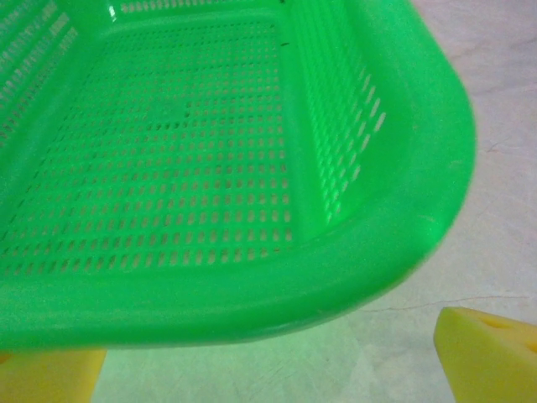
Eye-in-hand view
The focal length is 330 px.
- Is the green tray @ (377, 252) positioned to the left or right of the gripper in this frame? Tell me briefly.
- Right, no doubt.
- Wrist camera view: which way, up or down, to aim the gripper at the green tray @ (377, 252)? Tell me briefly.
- Up, in the image.
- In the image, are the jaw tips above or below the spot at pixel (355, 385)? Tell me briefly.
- In the image, the jaw tips are above the spot at pixel (355, 385).
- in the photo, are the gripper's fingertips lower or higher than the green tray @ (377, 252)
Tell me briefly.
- The gripper's fingertips are lower in the photo.
